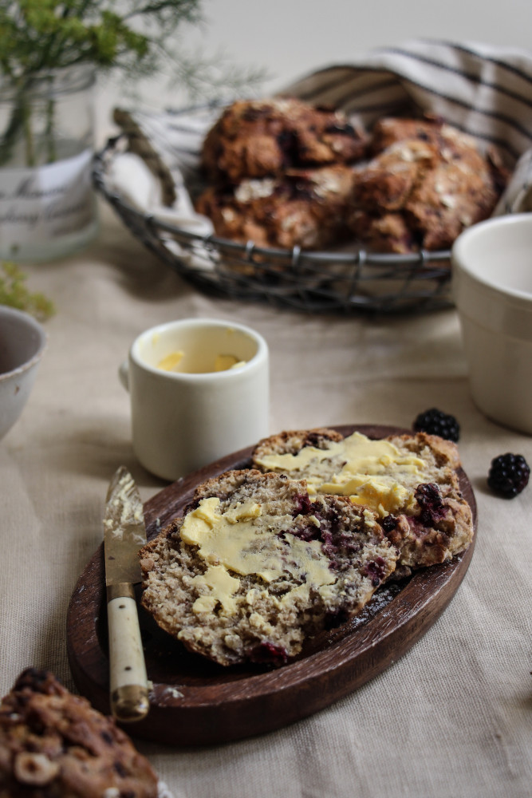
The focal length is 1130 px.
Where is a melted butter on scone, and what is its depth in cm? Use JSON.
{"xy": [356, 471], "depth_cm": 45.6}
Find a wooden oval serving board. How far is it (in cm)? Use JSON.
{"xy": [252, 690], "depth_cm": 38.1}
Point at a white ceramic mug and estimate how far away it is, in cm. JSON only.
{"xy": [195, 393], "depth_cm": 48.9}
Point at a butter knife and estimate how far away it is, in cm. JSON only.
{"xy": [123, 595], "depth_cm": 40.8}
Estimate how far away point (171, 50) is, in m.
0.717
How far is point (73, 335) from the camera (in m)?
0.661
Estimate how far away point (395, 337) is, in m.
0.654
